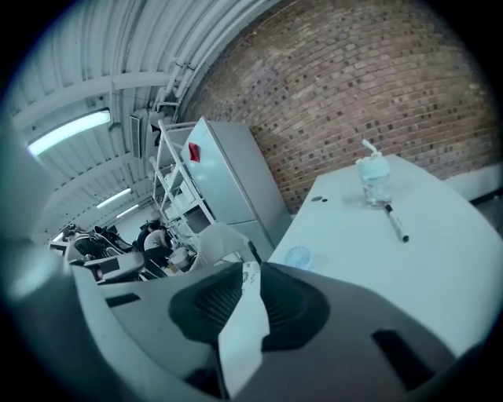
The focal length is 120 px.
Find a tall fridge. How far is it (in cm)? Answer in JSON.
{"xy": [231, 175], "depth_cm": 80.9}
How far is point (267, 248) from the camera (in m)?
0.973
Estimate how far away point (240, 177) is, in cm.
85.6
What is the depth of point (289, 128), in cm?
97.1
